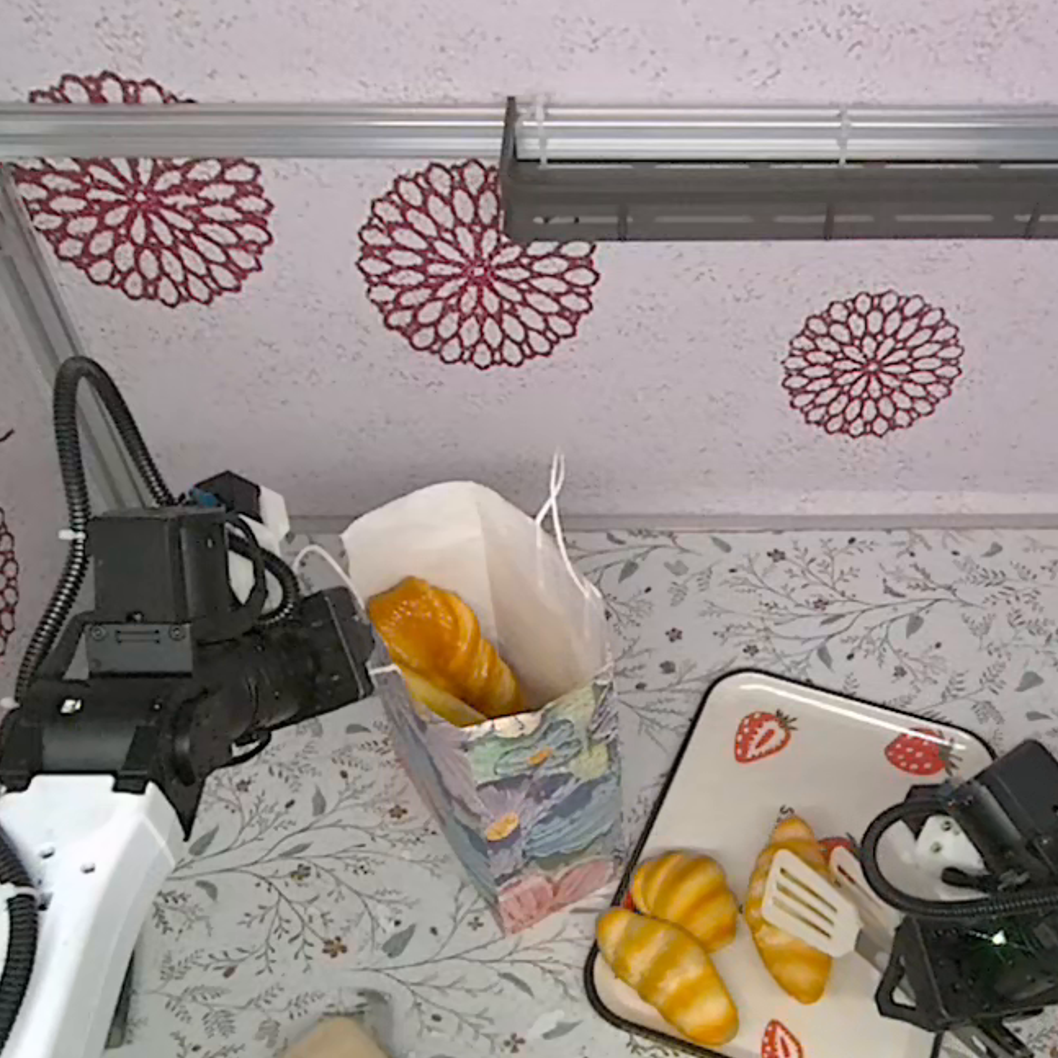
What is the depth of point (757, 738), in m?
1.073
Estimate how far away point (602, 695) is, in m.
0.806
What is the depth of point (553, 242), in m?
1.049
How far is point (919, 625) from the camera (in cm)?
116.4
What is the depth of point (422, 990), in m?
0.929
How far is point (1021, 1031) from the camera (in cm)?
91.1
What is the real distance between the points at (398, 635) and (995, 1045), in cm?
50.5
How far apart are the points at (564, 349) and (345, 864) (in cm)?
50.3
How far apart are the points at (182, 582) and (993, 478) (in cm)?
90.1
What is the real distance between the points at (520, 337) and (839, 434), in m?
0.331
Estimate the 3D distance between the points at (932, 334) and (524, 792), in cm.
59.3
